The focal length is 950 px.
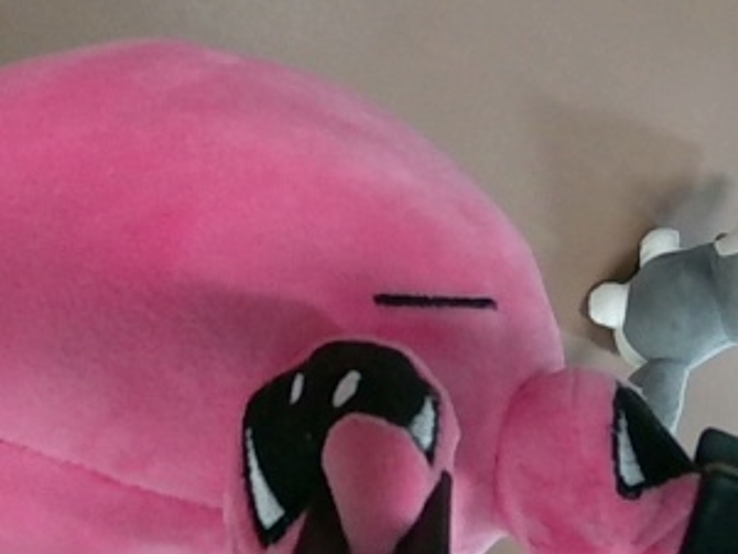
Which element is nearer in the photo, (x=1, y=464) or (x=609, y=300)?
(x=1, y=464)

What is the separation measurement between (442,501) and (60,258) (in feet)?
0.27

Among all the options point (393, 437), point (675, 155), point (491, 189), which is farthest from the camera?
point (675, 155)

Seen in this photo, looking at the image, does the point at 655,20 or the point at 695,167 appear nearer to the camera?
the point at 655,20

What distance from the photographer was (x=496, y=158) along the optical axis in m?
0.70

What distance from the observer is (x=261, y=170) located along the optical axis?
185mm

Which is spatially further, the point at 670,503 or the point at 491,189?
the point at 491,189

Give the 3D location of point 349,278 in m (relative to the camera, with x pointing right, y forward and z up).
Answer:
(-0.004, 0.185, 0.000)

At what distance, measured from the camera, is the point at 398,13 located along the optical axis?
60.1 centimetres

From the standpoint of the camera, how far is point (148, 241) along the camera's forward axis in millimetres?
179

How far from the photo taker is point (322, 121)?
19.6 cm

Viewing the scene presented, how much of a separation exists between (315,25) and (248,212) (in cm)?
41.6

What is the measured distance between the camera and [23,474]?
176 millimetres

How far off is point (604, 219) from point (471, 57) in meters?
0.22

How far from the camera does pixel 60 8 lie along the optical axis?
492 millimetres

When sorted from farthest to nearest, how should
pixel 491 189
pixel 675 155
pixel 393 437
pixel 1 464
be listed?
pixel 675 155
pixel 491 189
pixel 1 464
pixel 393 437

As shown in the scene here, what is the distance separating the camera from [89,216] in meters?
0.18

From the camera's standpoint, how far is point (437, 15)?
618 mm

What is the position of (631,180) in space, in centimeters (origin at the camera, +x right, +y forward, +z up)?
(22.4, 79.5, 8.3)

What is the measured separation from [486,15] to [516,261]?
1.534ft

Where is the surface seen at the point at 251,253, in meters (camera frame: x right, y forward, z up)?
(-0.022, 0.181, 0.005)

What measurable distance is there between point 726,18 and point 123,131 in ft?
2.34

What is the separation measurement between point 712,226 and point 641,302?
0.14 metres
